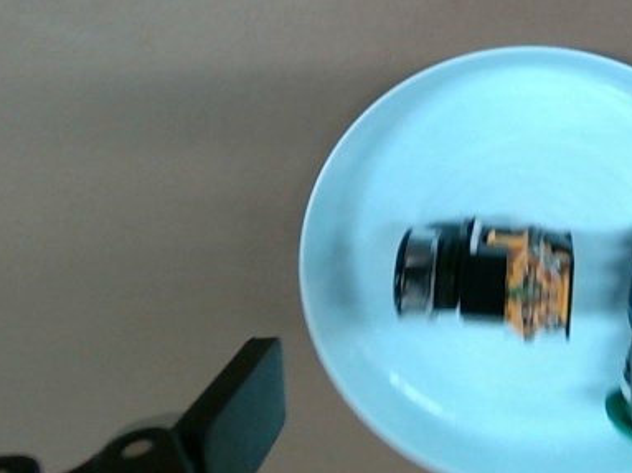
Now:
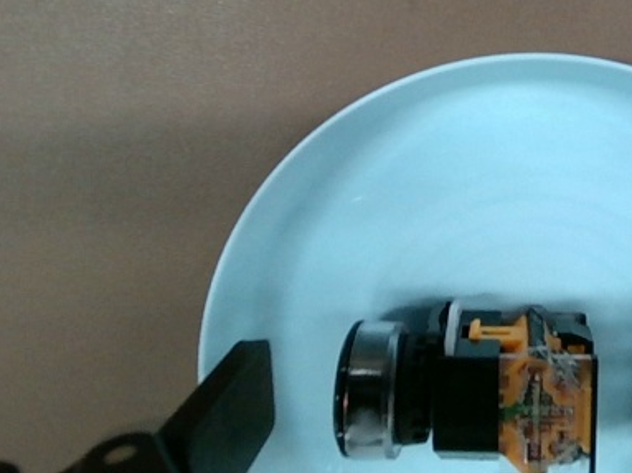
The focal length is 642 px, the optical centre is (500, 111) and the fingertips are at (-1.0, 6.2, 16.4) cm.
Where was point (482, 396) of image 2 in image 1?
[494, 281]
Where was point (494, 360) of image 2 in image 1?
[503, 258]
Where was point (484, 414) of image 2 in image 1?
[495, 292]
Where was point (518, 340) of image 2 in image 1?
[521, 245]
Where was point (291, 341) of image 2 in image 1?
[362, 243]
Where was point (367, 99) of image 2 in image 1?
[420, 75]
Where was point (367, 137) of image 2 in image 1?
[419, 101]
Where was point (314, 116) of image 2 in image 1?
[381, 84]
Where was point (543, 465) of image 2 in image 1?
[534, 329]
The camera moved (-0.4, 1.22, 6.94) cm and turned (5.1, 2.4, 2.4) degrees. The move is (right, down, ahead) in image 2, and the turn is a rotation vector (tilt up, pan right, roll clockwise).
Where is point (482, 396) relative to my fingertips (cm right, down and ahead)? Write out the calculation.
Match in image 1: (494, 281)
Lens distortion: small
Corrected for the turn = (494, 281) rotated by (-5.1, -2.4, -2.4) degrees = (475, 345)
Disparity in y = 345 - 396 = -51 px
Pixels from centre = 345 - 111 = 234 px
Depth = (focal length * move down - pixels from centre * move ahead) / disparity = (642 * 1.22 - 234 * 6.94) / (-51) = (783.24 - 1623.96) / (-51) = -840.72 / (-51) = 16.5 cm
Right of the camera = (x - centre x) * depth / focal length = (482 - 500) * 16.5 / 642 = -0.5 cm
Down from the camera = (y - centre y) * depth / focal length = (396 - 111) * 16.5 / 642 = 7.3 cm
Offset = (right, down, depth) - fingertips = (-0.5, 7.3, 16.5) - (-1.0, 6.2, 16.4) = (0.5, 1.1, 0.1) cm
Between the fingers? maybe
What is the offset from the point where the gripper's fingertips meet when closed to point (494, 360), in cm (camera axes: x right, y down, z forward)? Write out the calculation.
Match in image 1: (503, 258)
Lens distortion: small
Corrected for the turn = (503, 258) rotated by (-5.1, -2.4, -2.4) degrees = (483, 320)
Disparity in y = 320 - 360 = -40 px
Pixels from centre = 320 - 111 = 209 px
Depth = (focal length * move down - pixels from centre * move ahead) / disparity = (642 * 1.22 - 209 * 6.94) / (-40) = (783.24 - 1450.46) / (-40) = -667.22 / (-40) = 16.7 cm
Right of the camera = (x - centre x) * depth / focal length = (494 - 500) * 16.7 / 642 = -0.2 cm
Down from the camera = (y - centre y) * depth / focal length = (360 - 111) * 16.7 / 642 = 6.5 cm
Offset = (right, down, depth) - fingertips = (-0.2, 6.5, 16.7) - (-1.0, 6.2, 16.4) = (0.8, 0.3, 0.3) cm
Between the fingers? yes
